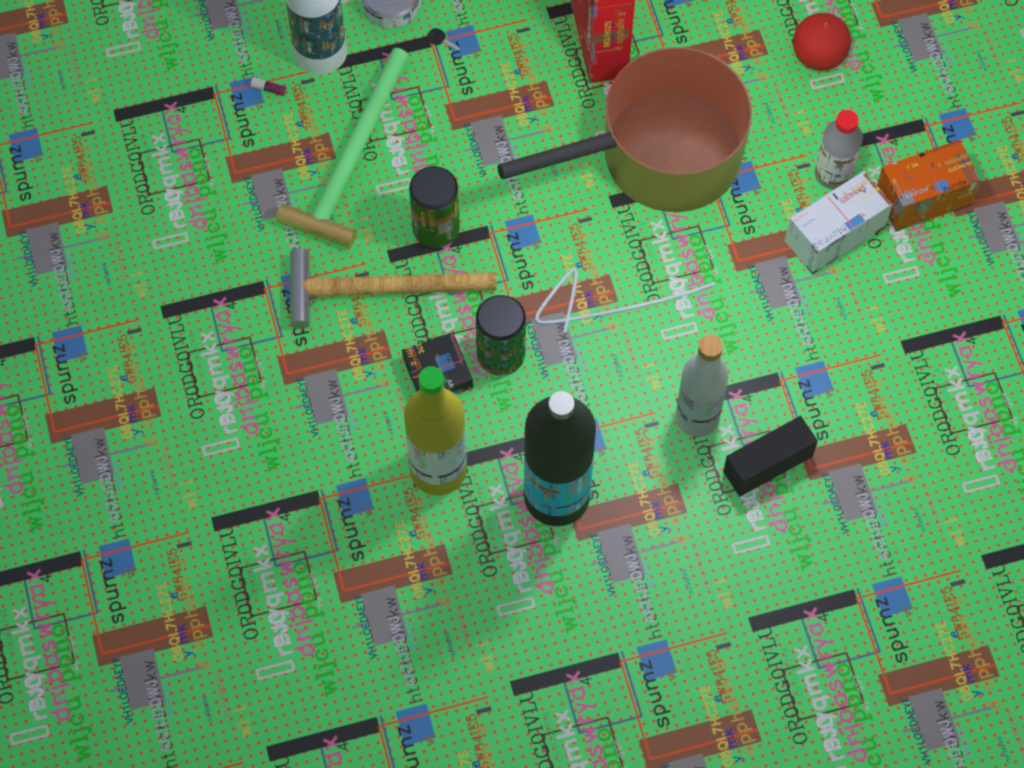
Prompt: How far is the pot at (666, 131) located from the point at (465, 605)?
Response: Best guess: 0.75 meters.

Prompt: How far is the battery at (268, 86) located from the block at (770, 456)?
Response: Best guess: 0.90 meters.

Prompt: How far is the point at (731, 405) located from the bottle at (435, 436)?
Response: Best guess: 0.45 meters.

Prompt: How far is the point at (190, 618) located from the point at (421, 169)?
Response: Best guess: 0.67 meters.

